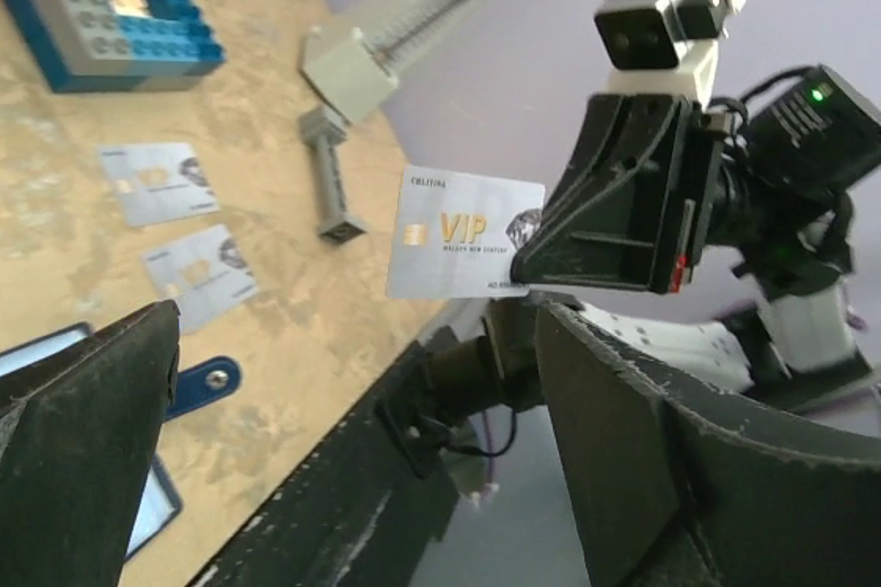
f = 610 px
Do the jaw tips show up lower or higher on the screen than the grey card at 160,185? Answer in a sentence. In the image, the jaw tips appear lower than the grey card at 160,185.
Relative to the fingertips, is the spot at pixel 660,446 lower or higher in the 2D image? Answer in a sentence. In the 2D image, the spot at pixel 660,446 appears lower than the fingertips.
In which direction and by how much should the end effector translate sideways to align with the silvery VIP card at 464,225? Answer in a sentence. The side offset from the fingertips to the silvery VIP card at 464,225 works out to 4.1 cm to the right.
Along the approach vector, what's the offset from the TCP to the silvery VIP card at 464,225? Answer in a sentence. The gripper's remaining advance to be level with the silvery VIP card at 464,225 is 8.9 cm.
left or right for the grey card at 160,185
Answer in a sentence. Aligning the TCP with the grey card at 160,185 requires a shift to the left.
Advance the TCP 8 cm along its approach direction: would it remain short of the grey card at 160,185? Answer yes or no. yes
